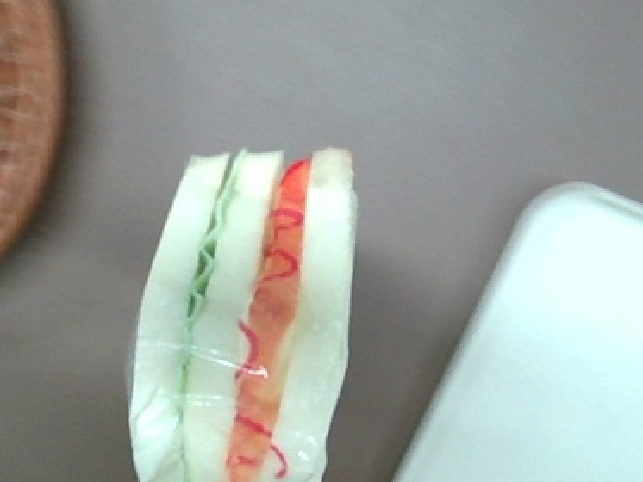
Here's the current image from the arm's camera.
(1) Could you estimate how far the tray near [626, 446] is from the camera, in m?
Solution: It's 0.44 m away.
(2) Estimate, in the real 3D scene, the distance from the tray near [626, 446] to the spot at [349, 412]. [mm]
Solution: About 182 mm.
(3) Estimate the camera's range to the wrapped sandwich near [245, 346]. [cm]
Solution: Somewhere near 14 cm.
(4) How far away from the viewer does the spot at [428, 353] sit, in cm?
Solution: 43 cm or so.
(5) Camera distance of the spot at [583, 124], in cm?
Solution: It's 41 cm away.
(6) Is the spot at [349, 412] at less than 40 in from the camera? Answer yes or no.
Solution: Yes.
